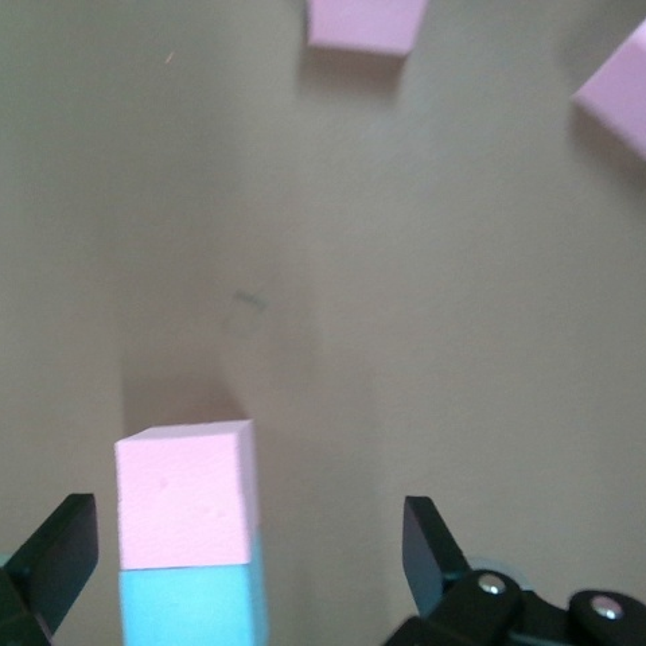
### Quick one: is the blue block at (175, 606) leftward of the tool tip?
yes

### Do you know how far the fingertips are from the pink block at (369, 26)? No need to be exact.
270 mm

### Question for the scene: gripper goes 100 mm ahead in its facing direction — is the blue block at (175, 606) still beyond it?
no

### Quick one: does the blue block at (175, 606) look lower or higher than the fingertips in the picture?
lower

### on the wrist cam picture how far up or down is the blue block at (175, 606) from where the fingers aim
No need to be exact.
72 mm down

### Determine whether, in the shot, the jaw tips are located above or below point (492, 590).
above

